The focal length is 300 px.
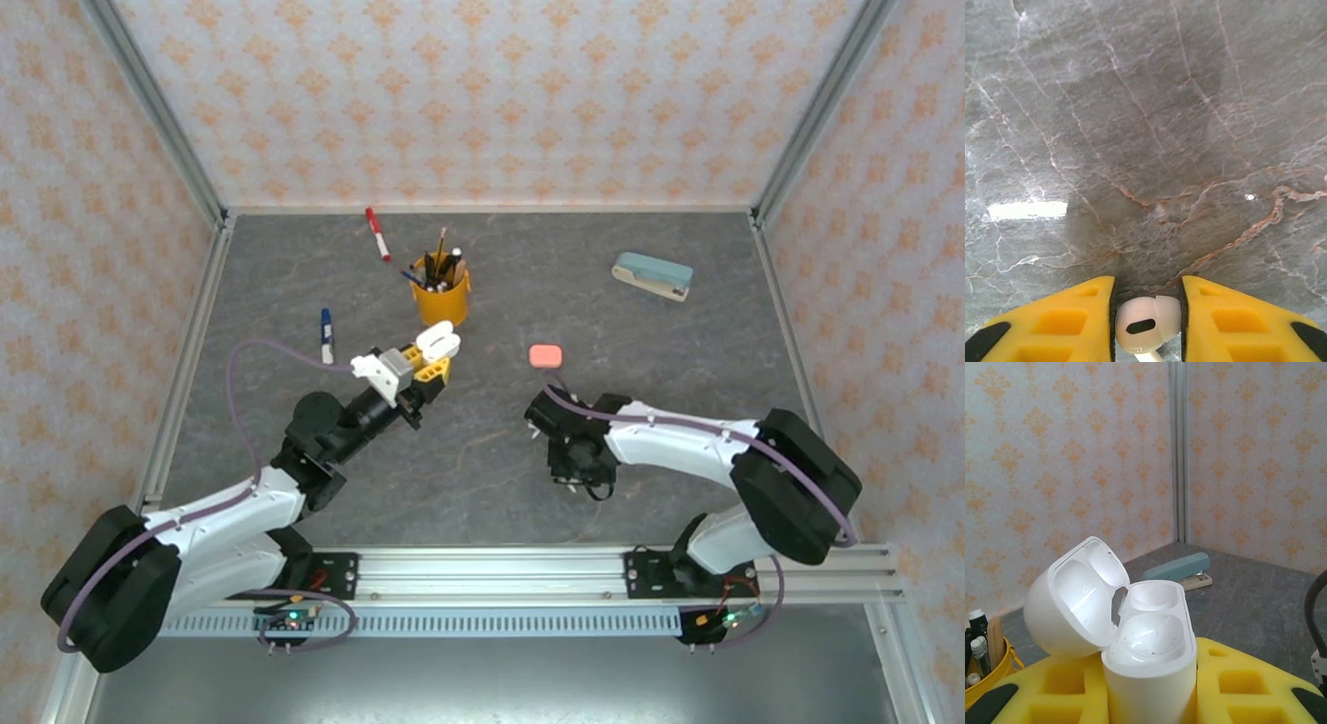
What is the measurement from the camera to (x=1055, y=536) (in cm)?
65.9

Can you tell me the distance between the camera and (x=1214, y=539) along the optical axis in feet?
2.923

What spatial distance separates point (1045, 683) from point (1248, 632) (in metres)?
0.464

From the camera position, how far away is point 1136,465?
0.791 m

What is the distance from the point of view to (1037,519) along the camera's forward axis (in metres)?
0.620

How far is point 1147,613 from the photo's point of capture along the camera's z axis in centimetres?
7.9

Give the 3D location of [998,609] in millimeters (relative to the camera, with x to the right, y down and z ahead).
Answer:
(-297, 134, 594)

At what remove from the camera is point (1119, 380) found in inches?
27.71

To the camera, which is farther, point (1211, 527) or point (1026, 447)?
point (1211, 527)

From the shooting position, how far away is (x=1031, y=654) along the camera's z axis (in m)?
0.453

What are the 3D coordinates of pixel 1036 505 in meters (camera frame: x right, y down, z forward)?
(-0.226, -0.079, 0.613)

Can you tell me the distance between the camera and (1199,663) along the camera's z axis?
0.072 m

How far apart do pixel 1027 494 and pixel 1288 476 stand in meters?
0.587

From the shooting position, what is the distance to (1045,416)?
59.3 cm

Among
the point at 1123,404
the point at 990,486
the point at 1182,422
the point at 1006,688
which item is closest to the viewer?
the point at 1006,688

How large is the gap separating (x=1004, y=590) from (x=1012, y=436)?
0.979 ft

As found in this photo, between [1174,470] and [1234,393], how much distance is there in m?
0.258

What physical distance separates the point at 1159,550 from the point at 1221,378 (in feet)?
1.563

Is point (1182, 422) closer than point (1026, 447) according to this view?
No

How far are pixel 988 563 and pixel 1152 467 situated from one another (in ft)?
1.597

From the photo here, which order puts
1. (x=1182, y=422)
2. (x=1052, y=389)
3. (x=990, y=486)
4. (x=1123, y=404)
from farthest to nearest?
(x=1182, y=422) → (x=1123, y=404) → (x=1052, y=389) → (x=990, y=486)

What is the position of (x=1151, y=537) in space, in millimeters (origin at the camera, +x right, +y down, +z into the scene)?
(17, -17, 885)

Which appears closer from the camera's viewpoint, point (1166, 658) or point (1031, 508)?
point (1166, 658)
